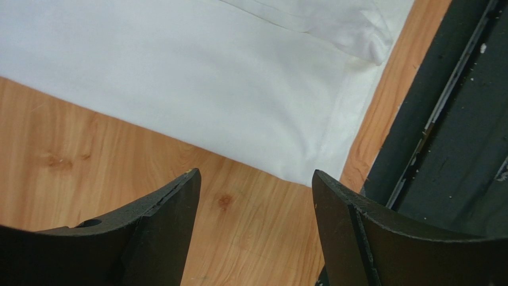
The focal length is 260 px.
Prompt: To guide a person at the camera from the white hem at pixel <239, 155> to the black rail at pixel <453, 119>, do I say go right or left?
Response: Right.

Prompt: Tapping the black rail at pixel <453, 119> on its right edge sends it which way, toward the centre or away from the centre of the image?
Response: Toward the centre.

